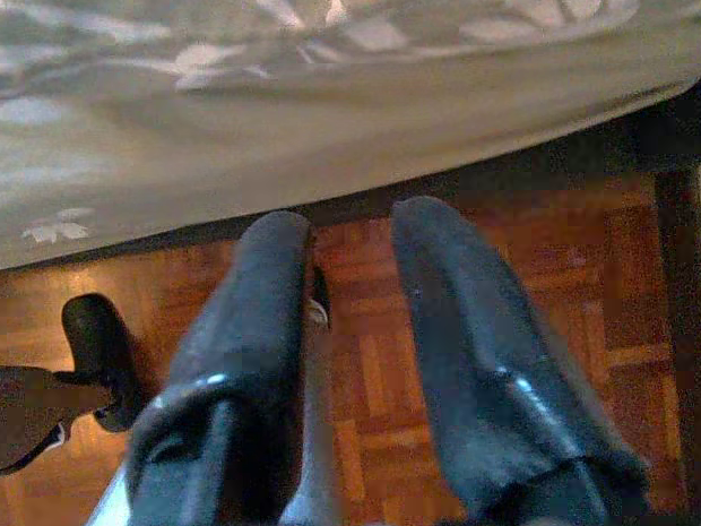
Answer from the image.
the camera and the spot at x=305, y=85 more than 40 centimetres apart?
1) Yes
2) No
2) No
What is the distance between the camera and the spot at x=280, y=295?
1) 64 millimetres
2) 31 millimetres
1) 64 millimetres
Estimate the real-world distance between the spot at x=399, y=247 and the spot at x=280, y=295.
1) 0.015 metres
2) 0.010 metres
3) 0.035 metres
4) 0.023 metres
3) 0.035 metres
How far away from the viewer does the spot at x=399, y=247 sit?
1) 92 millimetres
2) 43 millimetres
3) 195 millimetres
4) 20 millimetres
1) 92 millimetres
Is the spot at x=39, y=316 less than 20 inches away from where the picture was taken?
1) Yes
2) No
2) No
